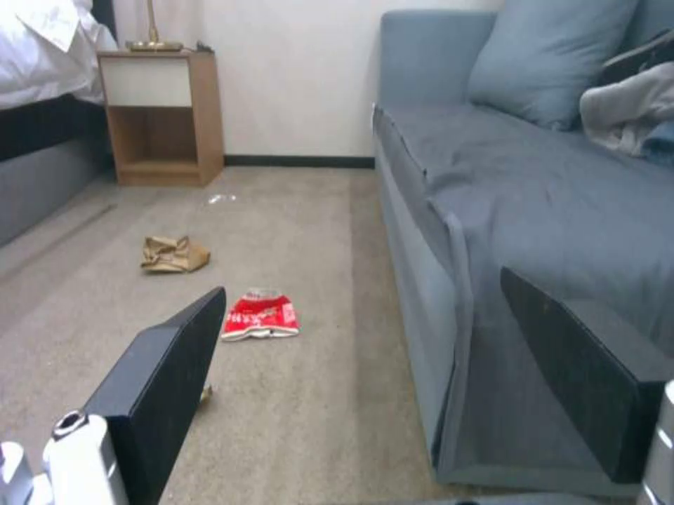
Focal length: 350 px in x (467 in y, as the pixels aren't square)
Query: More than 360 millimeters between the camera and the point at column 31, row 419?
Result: Yep.
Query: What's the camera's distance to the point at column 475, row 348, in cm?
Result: 35.5
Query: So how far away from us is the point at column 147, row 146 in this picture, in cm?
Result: 176.4
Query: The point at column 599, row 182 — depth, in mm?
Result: 548
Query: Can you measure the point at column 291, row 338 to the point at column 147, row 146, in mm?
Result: 1430
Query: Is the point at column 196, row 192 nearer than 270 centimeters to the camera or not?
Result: Yep.
